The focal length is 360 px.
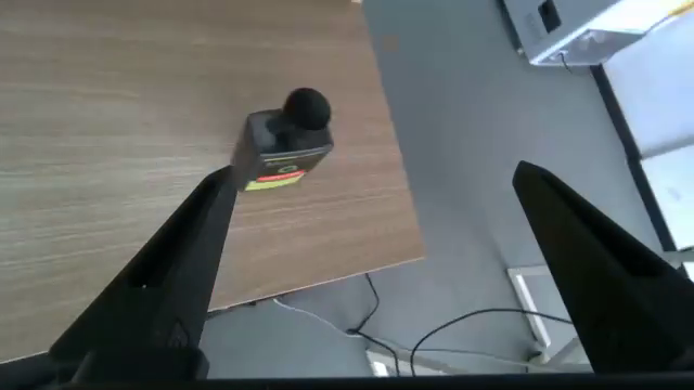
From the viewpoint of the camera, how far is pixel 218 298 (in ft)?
1.030

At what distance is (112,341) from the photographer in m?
0.061

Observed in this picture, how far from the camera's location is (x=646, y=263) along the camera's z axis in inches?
3.01
